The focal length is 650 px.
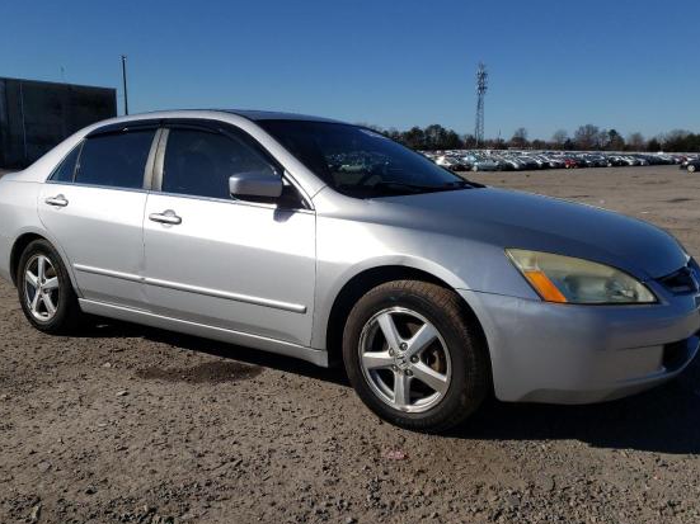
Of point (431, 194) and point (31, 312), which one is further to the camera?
point (31, 312)

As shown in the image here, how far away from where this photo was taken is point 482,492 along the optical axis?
2.57 metres

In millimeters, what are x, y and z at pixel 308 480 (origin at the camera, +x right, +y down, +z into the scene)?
(-172, 896, 2655)

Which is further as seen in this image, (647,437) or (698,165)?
(698,165)

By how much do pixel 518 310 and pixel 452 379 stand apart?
1.43ft

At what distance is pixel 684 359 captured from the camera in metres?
3.01

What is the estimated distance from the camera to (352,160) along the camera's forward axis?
12.5 ft

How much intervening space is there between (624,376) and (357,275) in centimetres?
127

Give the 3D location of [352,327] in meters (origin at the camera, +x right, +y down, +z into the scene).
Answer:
(0.01, 0.32, 3.14)

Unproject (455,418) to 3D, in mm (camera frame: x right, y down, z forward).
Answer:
(475, 704, 2925)

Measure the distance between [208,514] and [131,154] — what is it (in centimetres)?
261

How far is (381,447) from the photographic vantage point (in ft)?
9.66

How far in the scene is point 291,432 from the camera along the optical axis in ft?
10.2

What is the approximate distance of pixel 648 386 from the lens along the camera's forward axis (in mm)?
2870

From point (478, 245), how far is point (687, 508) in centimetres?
130

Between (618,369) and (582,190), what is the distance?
2140 centimetres

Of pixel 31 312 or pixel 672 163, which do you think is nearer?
pixel 31 312

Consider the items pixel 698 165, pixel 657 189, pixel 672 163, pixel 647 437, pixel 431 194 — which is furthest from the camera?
pixel 672 163

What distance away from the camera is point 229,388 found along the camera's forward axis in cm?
362

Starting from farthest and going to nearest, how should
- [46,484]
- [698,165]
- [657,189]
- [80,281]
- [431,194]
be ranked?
[698,165] → [657,189] → [80,281] → [431,194] → [46,484]

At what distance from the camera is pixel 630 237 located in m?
3.21

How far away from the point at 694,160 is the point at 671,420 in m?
50.1

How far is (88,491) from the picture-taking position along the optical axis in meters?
2.53
